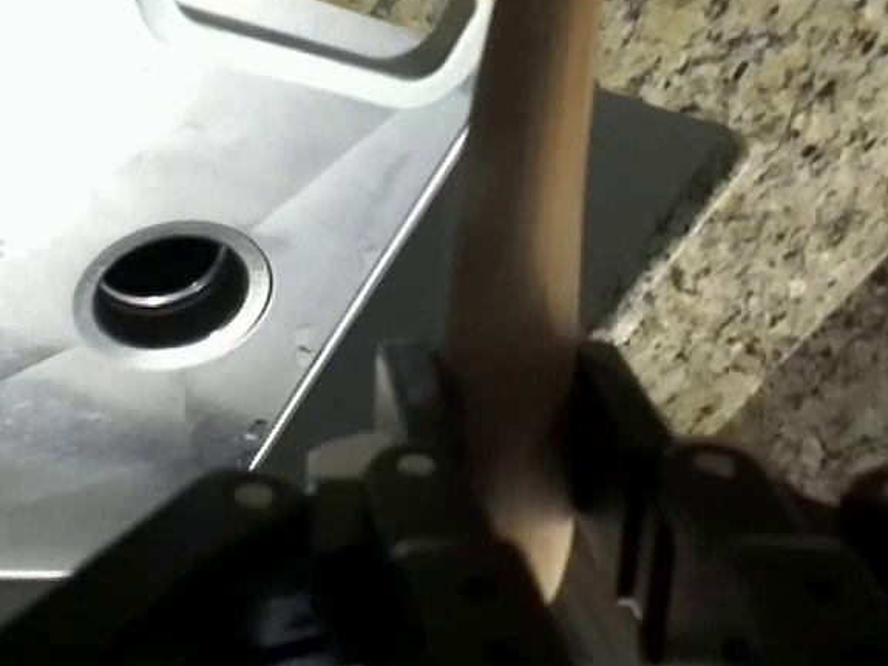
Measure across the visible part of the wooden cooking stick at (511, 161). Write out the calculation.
Physical size ~ 1.8 cm
Edges: (467, 157), (585, 170)
Size in pixels = sqrt((585 - 467)**2 + (170 - 157)**2) = 119 px
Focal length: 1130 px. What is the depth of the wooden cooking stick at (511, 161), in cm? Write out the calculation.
Distance from the camera = focal length * physical size / size in pixels = 1130 * 1.8 / 119 = 17.1 cm
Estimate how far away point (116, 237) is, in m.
0.605
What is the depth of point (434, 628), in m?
0.093
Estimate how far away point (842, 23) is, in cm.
42.0
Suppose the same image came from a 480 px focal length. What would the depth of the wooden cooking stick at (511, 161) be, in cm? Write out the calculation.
Distance from the camera = focal length * physical size / size in pixels = 480 * 1.8 / 119 = 7.3 cm
